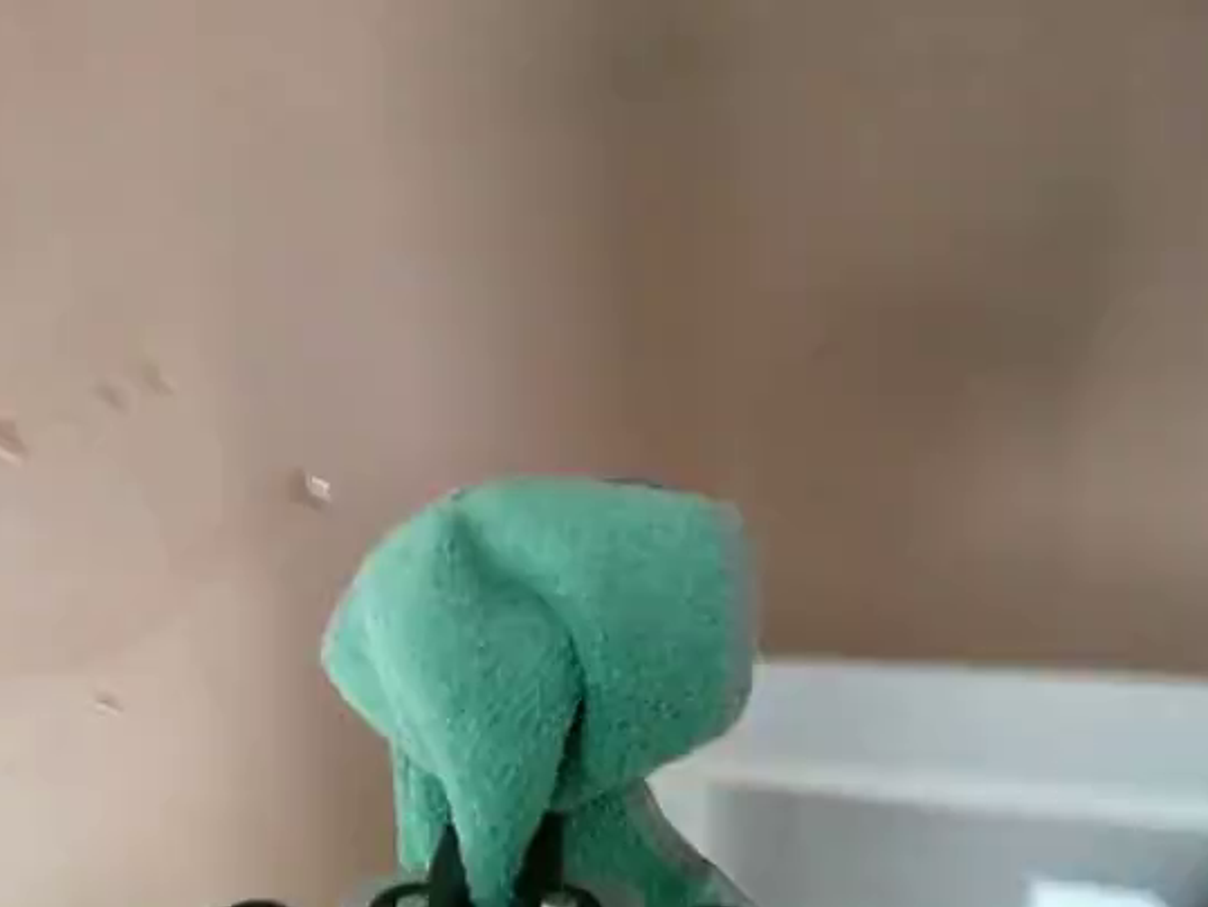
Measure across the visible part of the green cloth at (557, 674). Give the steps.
Real size: about 6.7 cm
Edge pixels: (499, 484), (623, 887)
Size in pixels = sqrt((623 - 499)^2 + (887 - 484)^2) = 422 px
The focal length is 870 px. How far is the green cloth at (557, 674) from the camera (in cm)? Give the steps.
Depth = focal length * real size / size in pixels = 870 * 6.7 / 422 = 13.8 cm
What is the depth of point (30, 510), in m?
0.442
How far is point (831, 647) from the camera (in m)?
0.342
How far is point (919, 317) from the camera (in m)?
0.293
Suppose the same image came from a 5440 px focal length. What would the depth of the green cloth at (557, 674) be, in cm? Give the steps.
Depth = focal length * real size / size in pixels = 5440 * 6.7 / 422 = 86.4 cm
